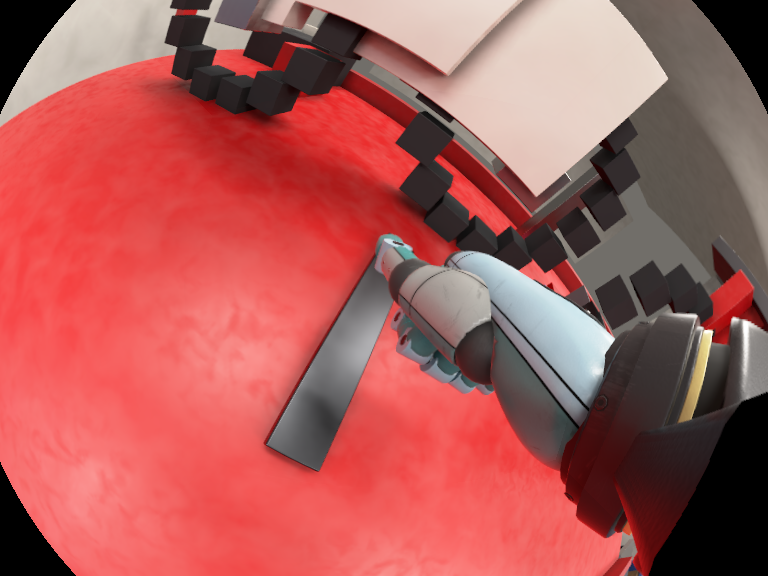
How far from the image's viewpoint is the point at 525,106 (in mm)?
265

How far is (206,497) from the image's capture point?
114 millimetres

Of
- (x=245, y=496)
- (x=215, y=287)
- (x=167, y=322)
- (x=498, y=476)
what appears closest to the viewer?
(x=245, y=496)

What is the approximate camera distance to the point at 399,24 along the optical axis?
20.9 centimetres

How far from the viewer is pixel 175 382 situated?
149 millimetres

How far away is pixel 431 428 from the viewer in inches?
10.38

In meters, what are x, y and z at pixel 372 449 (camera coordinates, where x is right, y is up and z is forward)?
(-0.011, -0.159, 0.216)

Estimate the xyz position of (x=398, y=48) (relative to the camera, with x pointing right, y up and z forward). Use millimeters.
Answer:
(22, 357, 259)

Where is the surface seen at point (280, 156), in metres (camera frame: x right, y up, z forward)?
(-0.172, 0.218, 0.359)

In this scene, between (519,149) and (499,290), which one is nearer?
(499,290)

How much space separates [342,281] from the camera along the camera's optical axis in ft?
0.998

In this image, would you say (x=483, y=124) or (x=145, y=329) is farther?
(x=483, y=124)

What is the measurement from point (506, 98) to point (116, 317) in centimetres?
53.2

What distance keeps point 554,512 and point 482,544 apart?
0.830 feet

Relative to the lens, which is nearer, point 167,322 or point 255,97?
point 167,322

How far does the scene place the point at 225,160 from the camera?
290 millimetres

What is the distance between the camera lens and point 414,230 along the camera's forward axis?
1.492ft

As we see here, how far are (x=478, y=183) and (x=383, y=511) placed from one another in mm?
1005

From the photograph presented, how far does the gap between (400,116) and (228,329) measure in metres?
0.918

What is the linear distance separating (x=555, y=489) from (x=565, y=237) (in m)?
0.532

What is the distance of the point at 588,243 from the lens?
0.417 m

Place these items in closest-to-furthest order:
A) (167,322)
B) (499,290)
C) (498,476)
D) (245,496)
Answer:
(499,290) < (245,496) < (167,322) < (498,476)

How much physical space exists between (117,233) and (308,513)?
334 millimetres
